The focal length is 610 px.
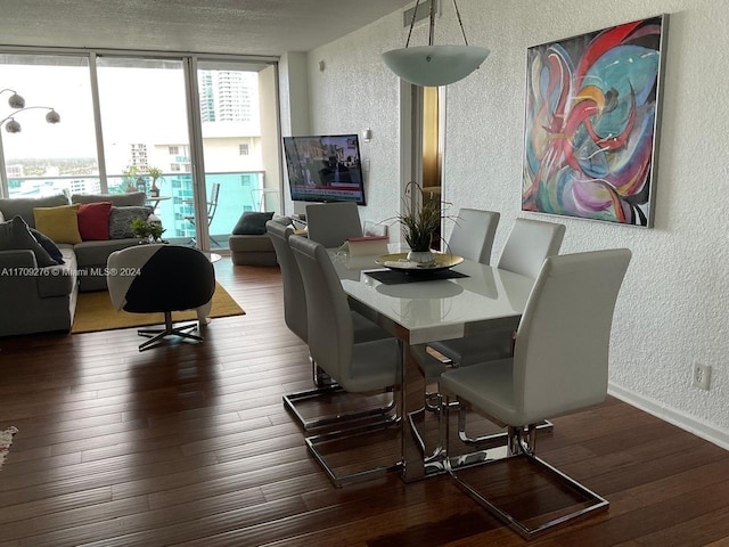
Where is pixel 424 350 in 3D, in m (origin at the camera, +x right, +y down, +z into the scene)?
(0.25, 0.33, 2.58)

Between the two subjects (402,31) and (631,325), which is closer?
(631,325)

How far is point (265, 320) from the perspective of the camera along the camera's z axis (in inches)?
196

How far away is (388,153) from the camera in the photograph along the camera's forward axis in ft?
19.7

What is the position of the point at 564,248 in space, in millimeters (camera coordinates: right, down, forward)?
(1215, -149, 3703)

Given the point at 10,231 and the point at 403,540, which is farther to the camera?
the point at 10,231

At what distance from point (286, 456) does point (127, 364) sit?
1760mm

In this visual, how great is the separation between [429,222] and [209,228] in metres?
5.81

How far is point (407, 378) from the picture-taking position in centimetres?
254

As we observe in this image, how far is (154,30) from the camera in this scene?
20.2 ft

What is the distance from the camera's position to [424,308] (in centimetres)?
240

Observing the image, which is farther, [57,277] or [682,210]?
[57,277]

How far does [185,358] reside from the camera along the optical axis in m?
4.12

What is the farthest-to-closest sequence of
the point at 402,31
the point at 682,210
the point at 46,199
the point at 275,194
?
the point at 275,194 → the point at 46,199 → the point at 402,31 → the point at 682,210

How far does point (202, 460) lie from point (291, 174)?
5350 mm

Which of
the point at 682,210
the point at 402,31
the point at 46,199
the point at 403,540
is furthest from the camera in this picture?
the point at 46,199

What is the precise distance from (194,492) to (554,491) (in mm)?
1458

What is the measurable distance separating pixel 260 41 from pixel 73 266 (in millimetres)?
3289

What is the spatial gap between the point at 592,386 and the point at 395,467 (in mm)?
915

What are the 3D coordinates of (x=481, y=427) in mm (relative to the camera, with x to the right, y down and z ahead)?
(584, 773, 3049)

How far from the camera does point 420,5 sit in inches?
199

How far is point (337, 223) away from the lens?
4266 millimetres

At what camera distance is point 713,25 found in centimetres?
270
